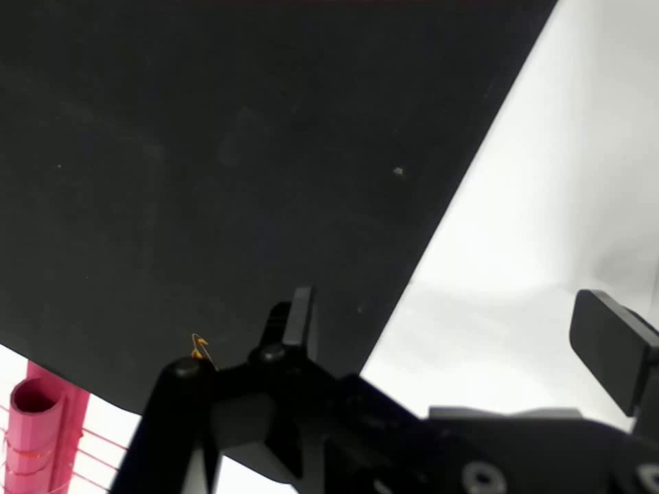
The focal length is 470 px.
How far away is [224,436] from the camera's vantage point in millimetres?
108

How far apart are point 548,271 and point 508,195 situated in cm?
3.1

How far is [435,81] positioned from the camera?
14.2cm

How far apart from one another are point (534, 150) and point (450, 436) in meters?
0.098

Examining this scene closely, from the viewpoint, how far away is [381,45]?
5.59 inches

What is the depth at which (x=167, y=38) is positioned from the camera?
0.164 meters

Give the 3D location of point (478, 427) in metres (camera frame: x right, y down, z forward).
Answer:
(0.028, 0.033, 0.086)

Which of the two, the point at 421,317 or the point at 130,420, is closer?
the point at 421,317

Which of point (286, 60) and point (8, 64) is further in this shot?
point (8, 64)

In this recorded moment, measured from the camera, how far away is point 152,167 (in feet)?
0.626

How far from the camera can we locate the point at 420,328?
0.187 m

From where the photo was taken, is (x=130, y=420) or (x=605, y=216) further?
(x=130, y=420)

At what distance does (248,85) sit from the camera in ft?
0.531

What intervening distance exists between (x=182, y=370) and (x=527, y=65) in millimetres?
123

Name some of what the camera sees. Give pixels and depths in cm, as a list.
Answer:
- black mat (191, 171): 18.6 cm

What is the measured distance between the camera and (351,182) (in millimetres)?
166

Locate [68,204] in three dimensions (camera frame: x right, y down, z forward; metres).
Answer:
(-0.116, -0.019, 0.216)

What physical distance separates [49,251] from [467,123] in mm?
205
